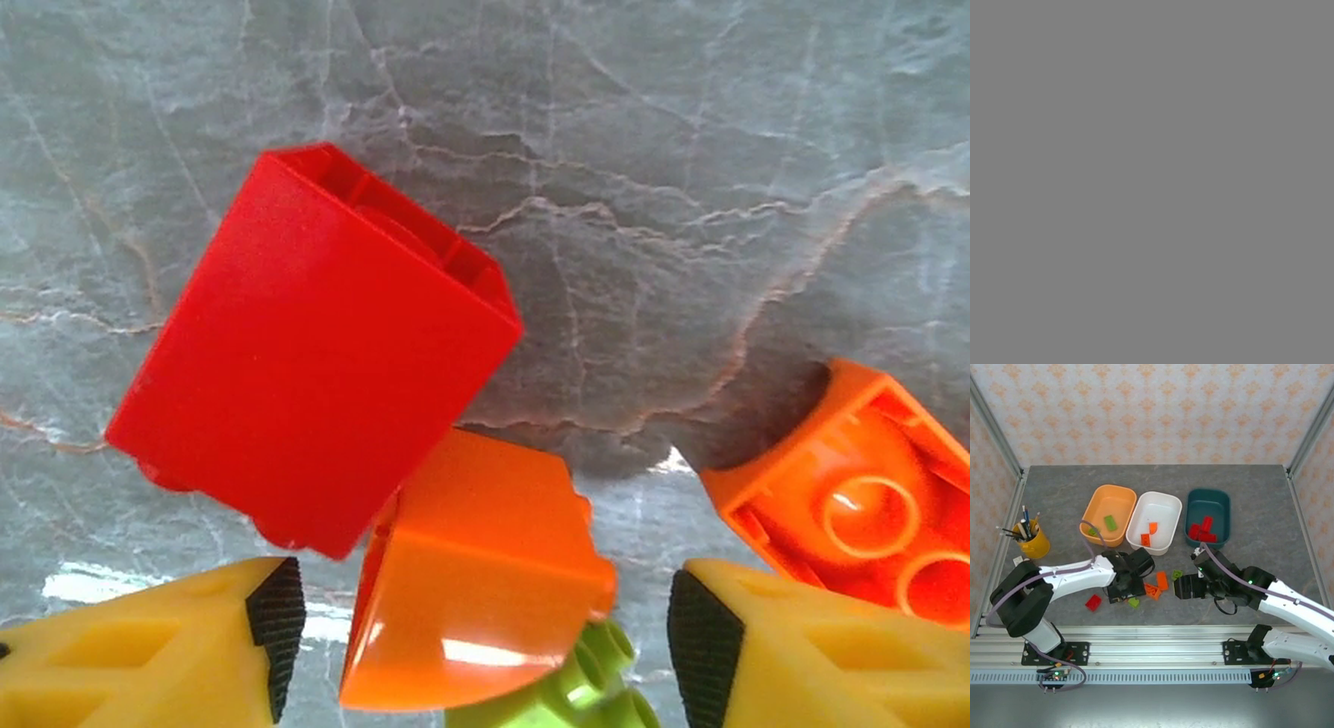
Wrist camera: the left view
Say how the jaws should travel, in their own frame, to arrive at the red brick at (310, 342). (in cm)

left 2 cm, up 5 cm, back 1 cm

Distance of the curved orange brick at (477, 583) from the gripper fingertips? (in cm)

2 cm

